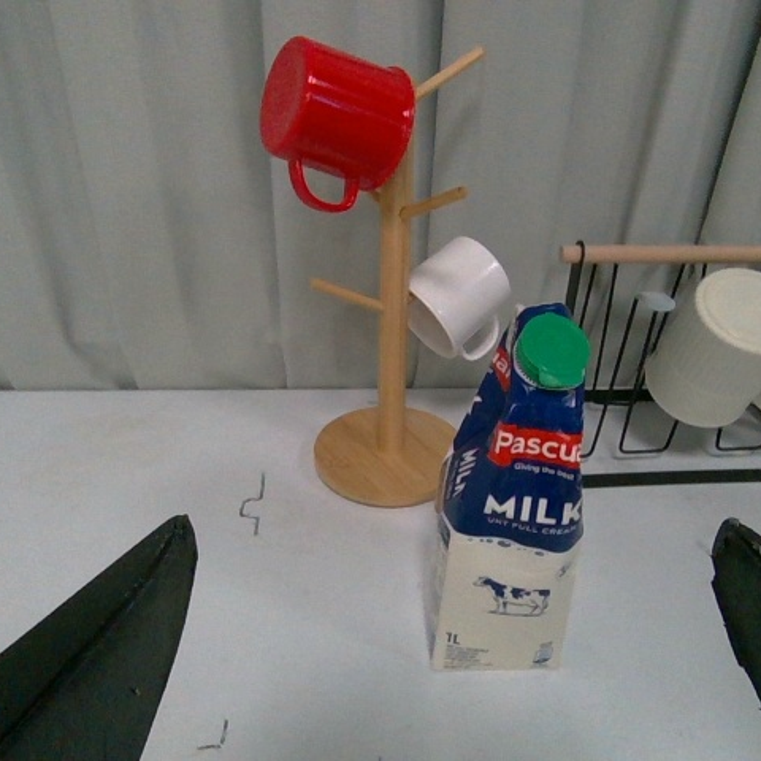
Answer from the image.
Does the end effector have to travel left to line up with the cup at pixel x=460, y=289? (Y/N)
N
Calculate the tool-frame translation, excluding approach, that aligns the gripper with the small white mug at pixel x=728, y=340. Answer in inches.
Right by 8.4 inches / down by 4.2 inches
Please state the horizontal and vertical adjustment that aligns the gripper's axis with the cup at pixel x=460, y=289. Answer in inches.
Right by 1.8 inches / down by 3.7 inches
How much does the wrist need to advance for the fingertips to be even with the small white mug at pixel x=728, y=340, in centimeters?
29.0 centimeters
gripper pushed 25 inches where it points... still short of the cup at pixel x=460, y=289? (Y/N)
N
